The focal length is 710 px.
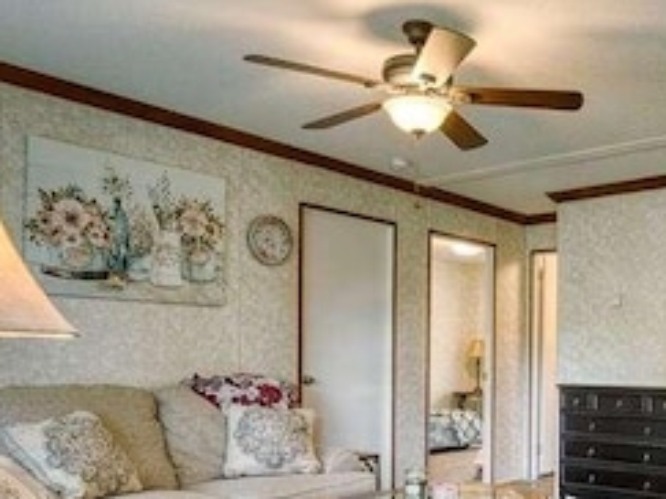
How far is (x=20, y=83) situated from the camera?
4144mm

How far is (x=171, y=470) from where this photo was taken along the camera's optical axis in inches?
152

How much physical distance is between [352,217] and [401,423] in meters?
1.52

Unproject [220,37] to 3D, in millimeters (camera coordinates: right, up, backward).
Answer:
(-398, 861, -3451)

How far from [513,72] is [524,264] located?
336 centimetres

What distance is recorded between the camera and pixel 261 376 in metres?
4.59

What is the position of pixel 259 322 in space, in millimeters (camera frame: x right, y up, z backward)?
(-399, -471, -4736)

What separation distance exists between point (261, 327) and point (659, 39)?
289 centimetres

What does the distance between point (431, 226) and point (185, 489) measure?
9.56ft

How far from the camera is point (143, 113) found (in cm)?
446

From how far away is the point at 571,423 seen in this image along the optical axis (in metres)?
4.93

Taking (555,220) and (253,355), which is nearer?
(253,355)

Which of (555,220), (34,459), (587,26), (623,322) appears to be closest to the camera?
(587,26)

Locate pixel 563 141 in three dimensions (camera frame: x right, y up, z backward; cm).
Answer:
(143, 68, -436)

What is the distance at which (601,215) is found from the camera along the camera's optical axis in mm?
5270

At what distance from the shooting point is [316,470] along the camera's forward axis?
393 cm

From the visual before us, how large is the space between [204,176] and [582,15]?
251 cm

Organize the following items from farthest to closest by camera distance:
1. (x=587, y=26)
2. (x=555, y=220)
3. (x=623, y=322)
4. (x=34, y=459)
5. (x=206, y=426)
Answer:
(x=555, y=220) → (x=623, y=322) → (x=206, y=426) → (x=34, y=459) → (x=587, y=26)

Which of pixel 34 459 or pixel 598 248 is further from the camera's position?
pixel 598 248

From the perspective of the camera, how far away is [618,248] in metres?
5.11

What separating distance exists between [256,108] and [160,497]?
82.8 inches

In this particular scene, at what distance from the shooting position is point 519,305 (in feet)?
21.0

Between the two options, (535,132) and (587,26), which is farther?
(535,132)
